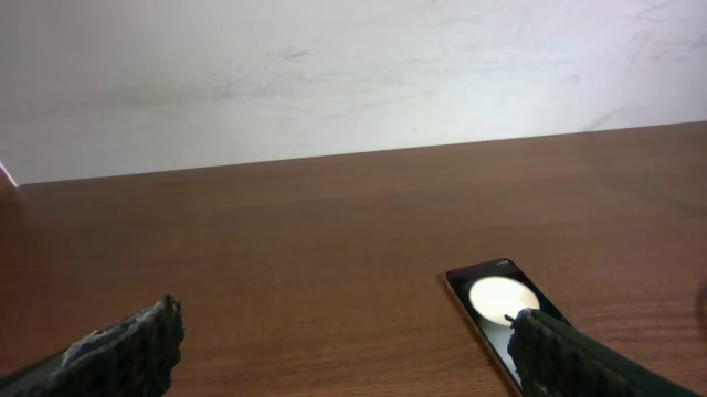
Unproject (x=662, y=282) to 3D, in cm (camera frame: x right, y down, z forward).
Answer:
(27.8, 7.6, 32.1)

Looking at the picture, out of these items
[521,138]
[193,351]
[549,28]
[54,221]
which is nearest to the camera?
[193,351]

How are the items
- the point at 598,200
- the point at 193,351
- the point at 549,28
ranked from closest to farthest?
the point at 193,351, the point at 598,200, the point at 549,28

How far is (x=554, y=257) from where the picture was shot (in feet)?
1.189

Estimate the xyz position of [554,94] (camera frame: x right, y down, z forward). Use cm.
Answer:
(33.6, -17.7, 60.0)

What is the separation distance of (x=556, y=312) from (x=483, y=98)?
0.401 metres

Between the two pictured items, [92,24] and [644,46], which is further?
[644,46]

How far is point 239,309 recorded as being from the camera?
33.3cm

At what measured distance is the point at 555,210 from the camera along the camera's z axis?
0.435 m

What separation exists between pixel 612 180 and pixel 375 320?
39.9 centimetres

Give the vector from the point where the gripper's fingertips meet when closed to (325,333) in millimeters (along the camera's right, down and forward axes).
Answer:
(-24, 80, 207)

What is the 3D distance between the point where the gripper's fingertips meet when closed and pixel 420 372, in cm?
20.0

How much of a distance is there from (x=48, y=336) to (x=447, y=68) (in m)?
0.595

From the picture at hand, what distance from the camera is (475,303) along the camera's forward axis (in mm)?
311

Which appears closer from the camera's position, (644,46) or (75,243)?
(75,243)

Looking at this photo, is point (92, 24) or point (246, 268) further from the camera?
point (92, 24)

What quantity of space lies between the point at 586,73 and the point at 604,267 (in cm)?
39.1

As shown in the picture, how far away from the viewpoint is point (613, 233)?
38.9cm

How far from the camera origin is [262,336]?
30.3cm

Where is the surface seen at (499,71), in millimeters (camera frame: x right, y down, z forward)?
(234, -207, 576)

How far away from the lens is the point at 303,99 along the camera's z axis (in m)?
0.581

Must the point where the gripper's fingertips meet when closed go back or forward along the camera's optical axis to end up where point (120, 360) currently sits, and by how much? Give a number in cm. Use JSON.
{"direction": "back", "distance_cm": 2.3}

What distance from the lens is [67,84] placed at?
0.547 m

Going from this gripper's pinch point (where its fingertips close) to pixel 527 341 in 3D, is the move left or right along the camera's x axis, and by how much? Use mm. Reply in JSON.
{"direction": "right", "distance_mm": 46}

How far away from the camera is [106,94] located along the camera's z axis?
0.558 m

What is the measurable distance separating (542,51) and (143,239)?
2.110 feet

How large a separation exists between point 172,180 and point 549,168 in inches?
23.36
